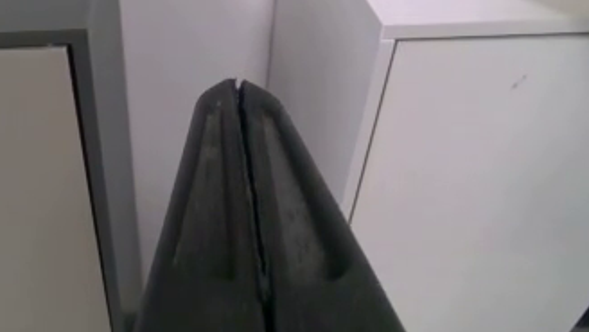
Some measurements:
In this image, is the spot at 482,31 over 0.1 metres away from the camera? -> Yep.
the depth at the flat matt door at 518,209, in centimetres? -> About 47.3 centimetres.
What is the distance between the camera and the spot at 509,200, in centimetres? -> About 46.5 centimetres.
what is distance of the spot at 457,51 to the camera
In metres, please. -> About 0.366 metres.
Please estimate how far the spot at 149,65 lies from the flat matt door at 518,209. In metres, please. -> About 0.384 metres.
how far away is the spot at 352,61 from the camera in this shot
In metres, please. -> About 0.400 metres.
